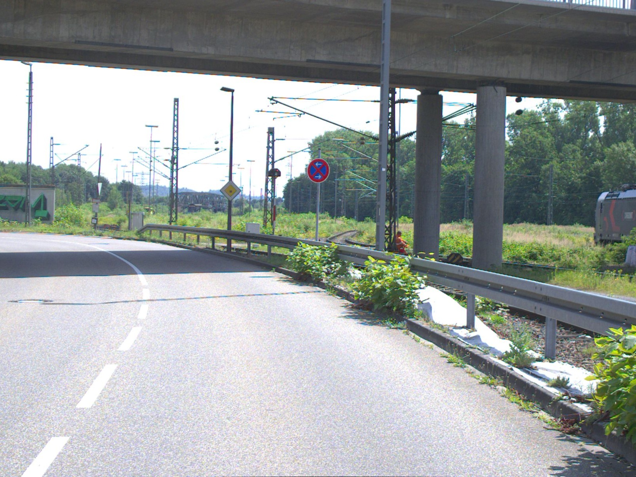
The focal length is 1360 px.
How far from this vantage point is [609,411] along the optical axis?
9352mm

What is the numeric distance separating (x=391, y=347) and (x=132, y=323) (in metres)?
4.71

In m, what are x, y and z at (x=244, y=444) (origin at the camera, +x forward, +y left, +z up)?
(8.85, 0.48, -1.33)

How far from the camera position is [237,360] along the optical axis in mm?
14063

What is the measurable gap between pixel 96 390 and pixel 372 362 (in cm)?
321

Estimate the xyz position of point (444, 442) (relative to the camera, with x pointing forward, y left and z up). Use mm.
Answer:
(8982, -832, -1333)

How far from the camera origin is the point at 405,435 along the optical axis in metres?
9.24

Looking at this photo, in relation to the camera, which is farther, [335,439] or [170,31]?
[170,31]

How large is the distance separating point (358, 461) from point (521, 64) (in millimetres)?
38057

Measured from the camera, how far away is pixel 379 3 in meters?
38.9

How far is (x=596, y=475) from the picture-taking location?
784 centimetres

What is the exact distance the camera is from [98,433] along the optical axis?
928 centimetres

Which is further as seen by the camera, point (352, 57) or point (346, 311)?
point (352, 57)

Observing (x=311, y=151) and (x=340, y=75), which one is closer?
(x=311, y=151)

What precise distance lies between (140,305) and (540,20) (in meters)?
23.3

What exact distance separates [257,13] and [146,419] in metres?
31.0

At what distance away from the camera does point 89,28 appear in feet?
123

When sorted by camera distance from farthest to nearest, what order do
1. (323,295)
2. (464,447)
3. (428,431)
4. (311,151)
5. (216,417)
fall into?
1. (311,151)
2. (323,295)
3. (216,417)
4. (428,431)
5. (464,447)

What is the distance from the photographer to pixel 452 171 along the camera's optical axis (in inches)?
2077

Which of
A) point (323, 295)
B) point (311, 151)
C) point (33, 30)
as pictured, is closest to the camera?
point (323, 295)

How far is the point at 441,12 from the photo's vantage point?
3987 cm

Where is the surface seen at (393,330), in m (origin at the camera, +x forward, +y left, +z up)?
(17.29, -0.96, -1.16)

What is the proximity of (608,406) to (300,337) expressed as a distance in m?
7.46
